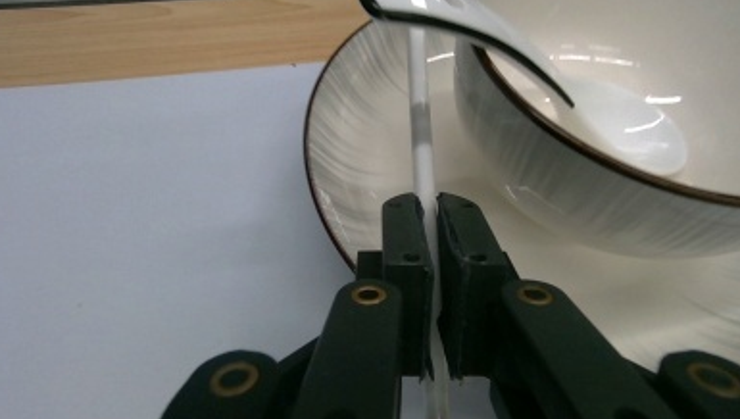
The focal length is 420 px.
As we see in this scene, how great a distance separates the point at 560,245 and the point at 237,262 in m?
0.116

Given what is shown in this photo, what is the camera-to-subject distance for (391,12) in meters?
0.087

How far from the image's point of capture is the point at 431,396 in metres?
0.095

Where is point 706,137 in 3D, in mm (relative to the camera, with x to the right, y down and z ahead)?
(117, -25, 140)

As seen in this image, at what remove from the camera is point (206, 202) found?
16.3 cm

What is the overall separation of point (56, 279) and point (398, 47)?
15.5 cm

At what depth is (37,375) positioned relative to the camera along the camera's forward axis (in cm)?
13.0

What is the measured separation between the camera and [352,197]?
0.146m

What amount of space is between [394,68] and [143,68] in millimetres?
147

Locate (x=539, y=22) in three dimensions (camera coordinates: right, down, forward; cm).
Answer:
(5.8, -6.4, 14.0)

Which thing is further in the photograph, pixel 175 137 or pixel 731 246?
pixel 175 137

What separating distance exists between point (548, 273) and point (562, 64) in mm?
76

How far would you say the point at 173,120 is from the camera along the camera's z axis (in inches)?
7.29

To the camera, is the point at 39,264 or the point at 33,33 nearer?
the point at 39,264

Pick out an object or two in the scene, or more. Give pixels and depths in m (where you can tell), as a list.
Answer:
- thin white stick (419, 120)
- white ceramic spoon (487, 43): 0.097 m
- matching white bowl (648, 98): 0.150 m

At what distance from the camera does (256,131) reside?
0.597ft

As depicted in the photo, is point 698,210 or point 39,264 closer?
point 698,210

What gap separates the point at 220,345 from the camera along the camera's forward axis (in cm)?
13.5
